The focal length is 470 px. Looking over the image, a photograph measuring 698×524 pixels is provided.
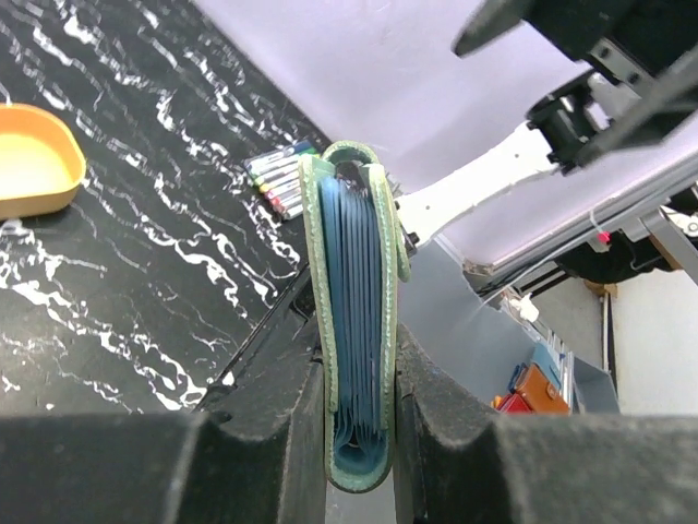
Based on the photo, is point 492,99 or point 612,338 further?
point 612,338

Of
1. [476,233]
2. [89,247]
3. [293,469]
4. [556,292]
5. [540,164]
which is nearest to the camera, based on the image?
[293,469]

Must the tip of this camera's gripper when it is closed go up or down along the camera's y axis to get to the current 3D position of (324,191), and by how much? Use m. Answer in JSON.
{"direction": "up", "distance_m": 0.034}

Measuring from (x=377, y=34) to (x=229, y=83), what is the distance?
0.800 ft

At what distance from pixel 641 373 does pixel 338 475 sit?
326.5 cm

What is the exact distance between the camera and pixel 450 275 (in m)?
0.87

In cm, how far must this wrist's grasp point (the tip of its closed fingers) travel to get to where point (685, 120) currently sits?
19.0

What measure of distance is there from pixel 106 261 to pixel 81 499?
20.26 inches

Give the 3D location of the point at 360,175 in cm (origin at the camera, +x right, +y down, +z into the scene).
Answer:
(0.3, -1.9, 10.5)

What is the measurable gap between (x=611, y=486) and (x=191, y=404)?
19.34 inches

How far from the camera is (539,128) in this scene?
0.54 m

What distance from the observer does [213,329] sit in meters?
0.53

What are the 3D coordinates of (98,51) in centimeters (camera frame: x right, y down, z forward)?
(-31.9, -26.9, 61.3)

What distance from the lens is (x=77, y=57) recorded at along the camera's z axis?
0.59 m

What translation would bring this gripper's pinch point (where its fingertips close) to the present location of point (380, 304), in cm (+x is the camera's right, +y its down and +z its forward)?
(0.3, -1.0, -5.0)

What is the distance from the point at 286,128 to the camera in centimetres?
77.7

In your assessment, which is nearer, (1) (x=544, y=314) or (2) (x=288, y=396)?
(2) (x=288, y=396)

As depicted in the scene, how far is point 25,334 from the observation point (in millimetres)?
415

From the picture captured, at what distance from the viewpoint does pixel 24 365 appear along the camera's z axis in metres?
0.40

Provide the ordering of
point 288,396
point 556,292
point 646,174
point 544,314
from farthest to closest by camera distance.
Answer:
1. point 556,292
2. point 544,314
3. point 646,174
4. point 288,396

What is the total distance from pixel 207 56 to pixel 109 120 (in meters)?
0.24

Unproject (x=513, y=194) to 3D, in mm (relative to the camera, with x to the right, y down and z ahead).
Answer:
(286, -117, 808)

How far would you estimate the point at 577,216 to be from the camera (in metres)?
0.78

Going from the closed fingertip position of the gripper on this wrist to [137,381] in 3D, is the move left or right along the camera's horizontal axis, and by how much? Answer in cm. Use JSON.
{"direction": "left", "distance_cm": 20.4}

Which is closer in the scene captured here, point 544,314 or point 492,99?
point 492,99

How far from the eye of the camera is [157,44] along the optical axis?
68.6 cm

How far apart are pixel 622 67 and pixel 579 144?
1.013ft
